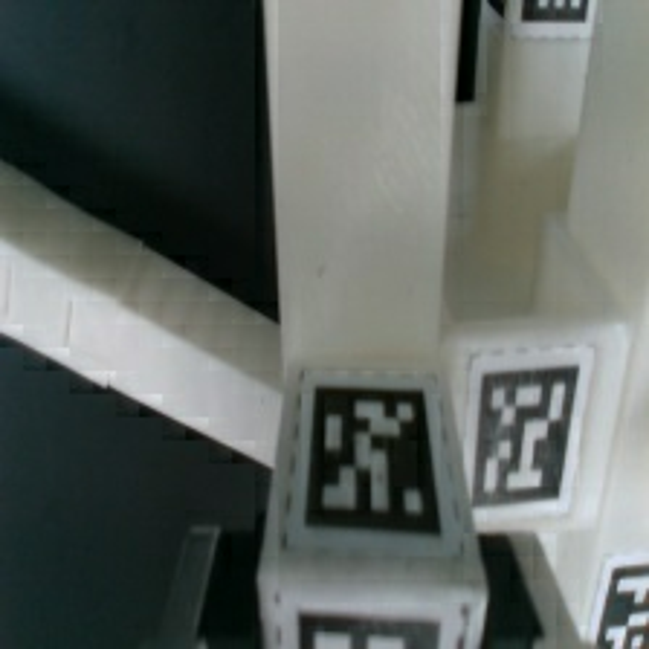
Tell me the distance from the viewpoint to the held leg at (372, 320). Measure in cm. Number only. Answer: 8.7
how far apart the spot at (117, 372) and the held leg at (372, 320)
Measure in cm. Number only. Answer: 11.9
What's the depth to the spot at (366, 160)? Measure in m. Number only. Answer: 0.079
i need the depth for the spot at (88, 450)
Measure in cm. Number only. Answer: 21.2
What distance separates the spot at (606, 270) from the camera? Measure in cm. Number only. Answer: 10.0
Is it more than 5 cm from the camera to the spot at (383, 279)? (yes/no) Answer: yes
